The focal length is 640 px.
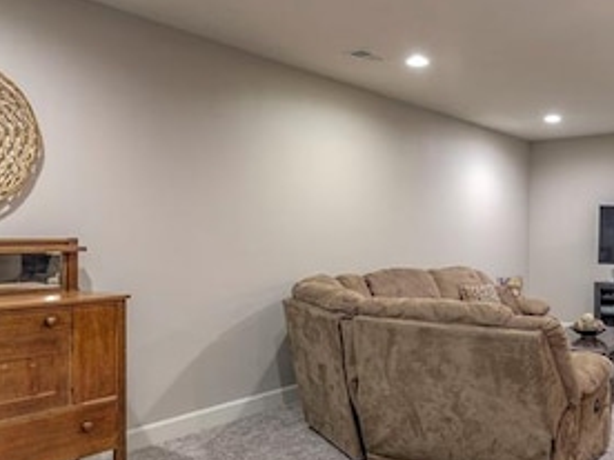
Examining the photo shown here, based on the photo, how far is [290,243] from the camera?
4.92 metres

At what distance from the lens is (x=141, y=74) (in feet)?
13.4

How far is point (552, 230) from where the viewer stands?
7.66 m

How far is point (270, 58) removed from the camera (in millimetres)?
4743

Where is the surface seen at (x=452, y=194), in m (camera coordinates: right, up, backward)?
(1.54, 0.38, -6.58)

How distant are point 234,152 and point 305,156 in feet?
2.22

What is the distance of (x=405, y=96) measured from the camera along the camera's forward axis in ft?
18.9

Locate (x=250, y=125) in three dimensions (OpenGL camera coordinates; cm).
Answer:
(-35, 73, -465)

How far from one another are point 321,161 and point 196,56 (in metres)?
1.27

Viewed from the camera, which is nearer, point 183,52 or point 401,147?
point 183,52

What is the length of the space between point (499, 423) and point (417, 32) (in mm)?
2378

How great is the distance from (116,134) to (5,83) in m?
0.60

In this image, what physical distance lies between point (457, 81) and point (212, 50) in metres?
1.90

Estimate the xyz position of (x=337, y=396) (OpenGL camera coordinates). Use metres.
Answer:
(0.19, -0.91, -3.57)

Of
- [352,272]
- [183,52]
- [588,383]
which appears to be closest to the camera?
[588,383]

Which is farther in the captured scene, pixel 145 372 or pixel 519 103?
pixel 519 103

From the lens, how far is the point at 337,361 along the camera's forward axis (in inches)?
137

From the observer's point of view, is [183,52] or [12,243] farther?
[183,52]

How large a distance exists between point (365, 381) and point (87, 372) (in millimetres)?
1262

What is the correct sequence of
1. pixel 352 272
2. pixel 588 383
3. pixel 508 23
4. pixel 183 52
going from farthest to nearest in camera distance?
pixel 352 272 → pixel 183 52 → pixel 508 23 → pixel 588 383

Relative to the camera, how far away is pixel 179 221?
424cm

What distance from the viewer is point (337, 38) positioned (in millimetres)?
4158

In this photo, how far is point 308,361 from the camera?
12.6ft
